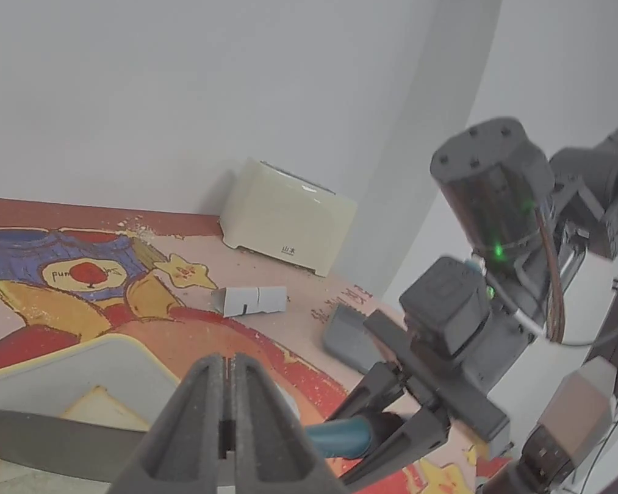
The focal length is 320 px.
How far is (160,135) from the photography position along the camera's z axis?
17.79 inches

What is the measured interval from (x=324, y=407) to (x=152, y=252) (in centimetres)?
27.7

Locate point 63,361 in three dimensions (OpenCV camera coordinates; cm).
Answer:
(-16.2, 8.7, 17.4)

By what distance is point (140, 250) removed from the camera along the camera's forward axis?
14.83 inches

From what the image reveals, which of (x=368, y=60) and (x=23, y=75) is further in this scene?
(x=368, y=60)

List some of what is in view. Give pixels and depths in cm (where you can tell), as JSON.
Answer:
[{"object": "small white tag", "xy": [249, 299], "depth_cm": 37.4}, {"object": "blade", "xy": [33, 443]}, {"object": "dark grey plate", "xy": [352, 334], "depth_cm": 44.8}]

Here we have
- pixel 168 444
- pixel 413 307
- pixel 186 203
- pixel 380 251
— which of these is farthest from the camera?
pixel 380 251

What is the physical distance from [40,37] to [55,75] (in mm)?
52

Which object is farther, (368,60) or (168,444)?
(368,60)

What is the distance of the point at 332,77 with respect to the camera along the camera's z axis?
785mm

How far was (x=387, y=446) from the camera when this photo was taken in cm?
16.3

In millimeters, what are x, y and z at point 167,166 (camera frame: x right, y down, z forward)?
(-237, -135, 494)

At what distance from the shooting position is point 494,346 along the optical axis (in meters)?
0.17

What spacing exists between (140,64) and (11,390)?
1.392 ft

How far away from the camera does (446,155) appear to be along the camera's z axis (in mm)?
177

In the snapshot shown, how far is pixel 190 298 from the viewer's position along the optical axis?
344 millimetres

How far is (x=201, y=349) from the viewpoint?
0.28 meters

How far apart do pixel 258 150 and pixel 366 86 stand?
1.685 ft
